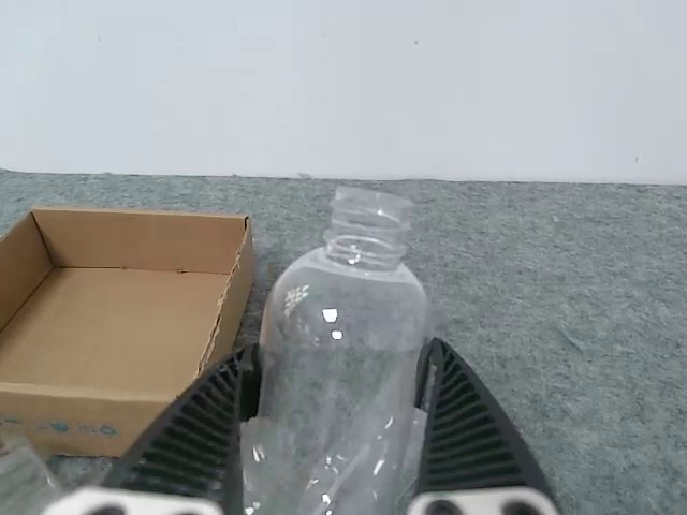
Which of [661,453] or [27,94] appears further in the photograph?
[27,94]

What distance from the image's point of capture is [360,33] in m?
0.417

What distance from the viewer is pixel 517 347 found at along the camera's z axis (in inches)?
12.75

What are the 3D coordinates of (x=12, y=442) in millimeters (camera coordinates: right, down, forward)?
(-176, 95, 248)

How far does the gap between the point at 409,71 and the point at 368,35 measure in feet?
0.155

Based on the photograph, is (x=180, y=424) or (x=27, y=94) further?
(x=27, y=94)

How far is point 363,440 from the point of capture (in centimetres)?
12.4

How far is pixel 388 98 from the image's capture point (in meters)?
0.449

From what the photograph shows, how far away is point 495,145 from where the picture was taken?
479 mm

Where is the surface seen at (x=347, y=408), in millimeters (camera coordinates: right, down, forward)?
(-2, 38, 124)

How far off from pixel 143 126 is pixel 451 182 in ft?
1.008

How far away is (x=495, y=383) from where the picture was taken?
301 mm

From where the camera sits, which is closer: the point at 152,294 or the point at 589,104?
the point at 152,294

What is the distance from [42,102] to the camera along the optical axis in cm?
45.0

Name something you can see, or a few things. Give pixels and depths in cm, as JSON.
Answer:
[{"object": "bottle", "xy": [344, 323], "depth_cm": 12.4}, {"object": "box", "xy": [231, 283], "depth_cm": 30.3}]

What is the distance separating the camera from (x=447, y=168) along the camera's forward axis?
49.3 cm

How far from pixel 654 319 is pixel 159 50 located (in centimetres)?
45.2

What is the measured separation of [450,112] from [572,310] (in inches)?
8.49
